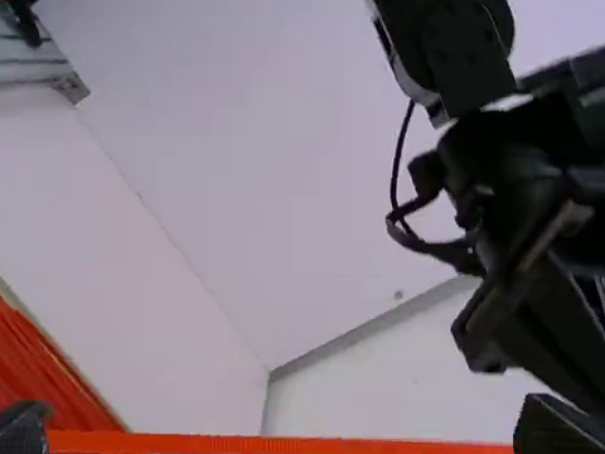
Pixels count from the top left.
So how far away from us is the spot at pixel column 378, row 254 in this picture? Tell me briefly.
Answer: The spot at pixel column 378, row 254 sits about 0.902 m away.
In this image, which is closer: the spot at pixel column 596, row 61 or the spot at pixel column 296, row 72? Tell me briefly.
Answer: Closer: the spot at pixel column 596, row 61
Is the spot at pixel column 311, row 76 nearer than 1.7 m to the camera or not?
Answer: yep
